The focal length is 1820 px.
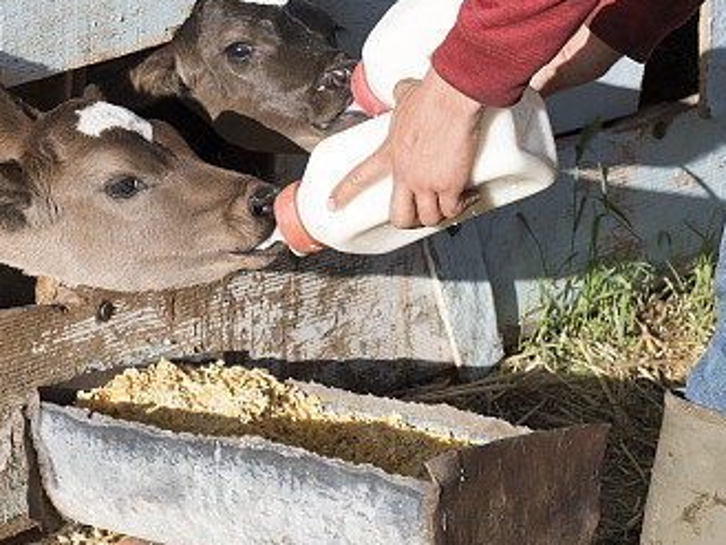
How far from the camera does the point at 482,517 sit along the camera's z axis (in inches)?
125

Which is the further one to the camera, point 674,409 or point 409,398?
point 409,398

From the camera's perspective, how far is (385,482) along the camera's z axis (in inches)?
124

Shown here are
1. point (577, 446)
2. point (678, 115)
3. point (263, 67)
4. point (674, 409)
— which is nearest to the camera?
point (674, 409)

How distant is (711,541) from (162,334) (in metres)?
1.69

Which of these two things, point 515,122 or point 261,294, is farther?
point 261,294

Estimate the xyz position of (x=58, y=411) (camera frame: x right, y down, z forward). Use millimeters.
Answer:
(-595, 274, 3629)

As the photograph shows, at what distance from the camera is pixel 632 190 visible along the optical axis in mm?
4876

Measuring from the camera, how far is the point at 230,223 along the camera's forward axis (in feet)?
12.6

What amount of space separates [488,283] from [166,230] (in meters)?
0.99

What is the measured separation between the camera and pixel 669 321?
4.95 m

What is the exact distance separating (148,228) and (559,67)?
1201mm

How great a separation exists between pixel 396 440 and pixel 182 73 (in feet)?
3.61

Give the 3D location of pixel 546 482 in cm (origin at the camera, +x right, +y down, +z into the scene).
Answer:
(33, 38, 325)

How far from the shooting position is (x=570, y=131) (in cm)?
472

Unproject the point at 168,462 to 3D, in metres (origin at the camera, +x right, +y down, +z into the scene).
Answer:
(-0.36, 0.36, 3.44)

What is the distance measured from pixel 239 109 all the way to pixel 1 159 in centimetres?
56

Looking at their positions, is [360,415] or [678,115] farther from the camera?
[678,115]

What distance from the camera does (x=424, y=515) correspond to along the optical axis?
3.11 meters

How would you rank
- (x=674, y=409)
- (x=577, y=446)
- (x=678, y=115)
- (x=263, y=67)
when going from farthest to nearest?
1. (x=678, y=115)
2. (x=263, y=67)
3. (x=577, y=446)
4. (x=674, y=409)

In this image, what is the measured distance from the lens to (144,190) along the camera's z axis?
3.96 m

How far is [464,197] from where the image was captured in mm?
2905

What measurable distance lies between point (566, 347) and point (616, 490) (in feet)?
2.38
